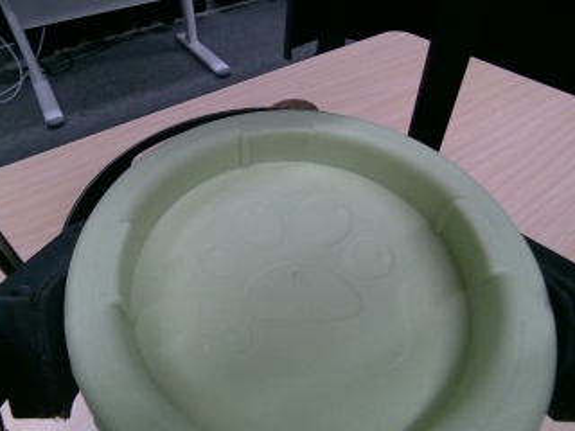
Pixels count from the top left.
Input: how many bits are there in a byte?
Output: eight bits
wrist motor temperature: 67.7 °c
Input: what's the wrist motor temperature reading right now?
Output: 67.7 °c
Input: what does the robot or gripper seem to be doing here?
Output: it seems to be holding or moving a pale green dish over a table.
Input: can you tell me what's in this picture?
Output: a pale green round dish with a paw-like design on its bottom is held close to the camera between black gripper parts, above a light wood-look table with a dark carpet behind it.
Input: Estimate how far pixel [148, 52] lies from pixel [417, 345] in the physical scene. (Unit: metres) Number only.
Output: 2.206
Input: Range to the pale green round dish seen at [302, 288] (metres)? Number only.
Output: 0.074
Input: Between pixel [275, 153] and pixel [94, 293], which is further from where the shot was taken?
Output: pixel [275, 153]
